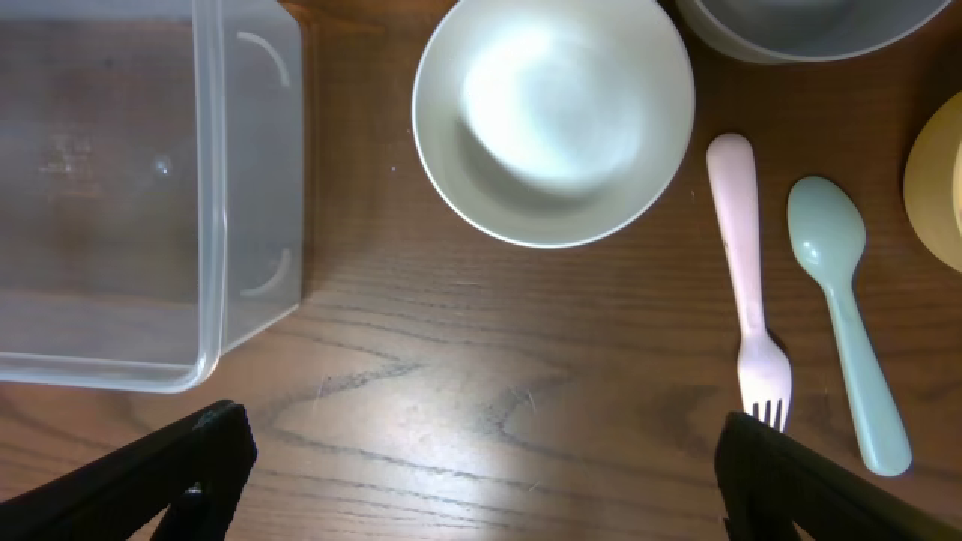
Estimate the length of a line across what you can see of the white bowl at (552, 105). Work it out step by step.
True size ≈ 11.7 cm
Edge pixels: (414, 123), (692, 123)
Size in the image = 692 − 414 = 278 px
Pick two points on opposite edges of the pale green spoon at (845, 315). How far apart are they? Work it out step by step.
True size ≈ 15.5 cm
Edge pixels: (815, 177), (881, 473)
Size in the image = √((881 − 815)² + (473 − 177)²) = 303 px
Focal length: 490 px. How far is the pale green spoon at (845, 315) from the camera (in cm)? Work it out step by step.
Distance from the camera = focal length × true size ÷ size in the image = 490 × 15.5 ÷ 303 = 25.1 cm
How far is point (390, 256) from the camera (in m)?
0.27
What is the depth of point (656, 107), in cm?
22.4
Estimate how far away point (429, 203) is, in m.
0.27
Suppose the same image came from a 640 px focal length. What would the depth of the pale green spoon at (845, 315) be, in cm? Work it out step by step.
Distance from the camera = focal length × true size ÷ size in the image = 640 × 15.5 ÷ 303 = 32.7 cm
